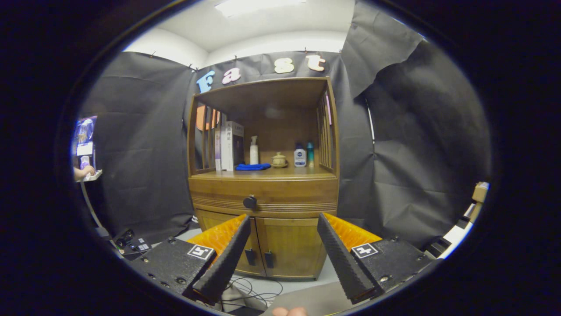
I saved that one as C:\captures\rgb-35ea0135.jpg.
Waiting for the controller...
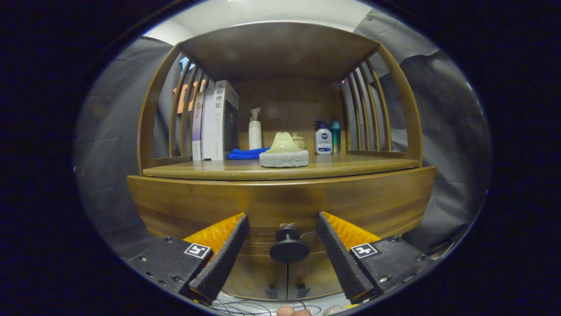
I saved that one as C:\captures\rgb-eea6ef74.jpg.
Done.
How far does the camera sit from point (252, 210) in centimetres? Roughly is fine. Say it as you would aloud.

Fourteen centimetres.

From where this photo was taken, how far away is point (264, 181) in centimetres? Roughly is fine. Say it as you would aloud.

Fifteen centimetres.

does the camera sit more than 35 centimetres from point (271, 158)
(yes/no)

No.

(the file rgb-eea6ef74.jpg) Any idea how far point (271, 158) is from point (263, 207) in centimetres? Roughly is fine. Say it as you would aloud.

Eight centimetres.

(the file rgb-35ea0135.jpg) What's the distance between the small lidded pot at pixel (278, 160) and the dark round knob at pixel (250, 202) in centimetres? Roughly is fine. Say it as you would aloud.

Thirty-five centimetres.

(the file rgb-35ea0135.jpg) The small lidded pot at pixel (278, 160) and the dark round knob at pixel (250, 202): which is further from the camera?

The small lidded pot.

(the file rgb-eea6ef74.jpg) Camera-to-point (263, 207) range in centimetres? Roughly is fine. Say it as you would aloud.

Fourteen centimetres.

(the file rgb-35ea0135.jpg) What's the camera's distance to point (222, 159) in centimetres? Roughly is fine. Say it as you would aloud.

Sixty-five centimetres.

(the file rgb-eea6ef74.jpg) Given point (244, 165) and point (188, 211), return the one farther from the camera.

Point (244, 165).

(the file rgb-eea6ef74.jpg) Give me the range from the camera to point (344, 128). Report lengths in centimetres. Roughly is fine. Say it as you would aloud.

Fifty-two centimetres.

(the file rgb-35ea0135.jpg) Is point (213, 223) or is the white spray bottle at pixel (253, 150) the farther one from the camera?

The white spray bottle at pixel (253, 150).

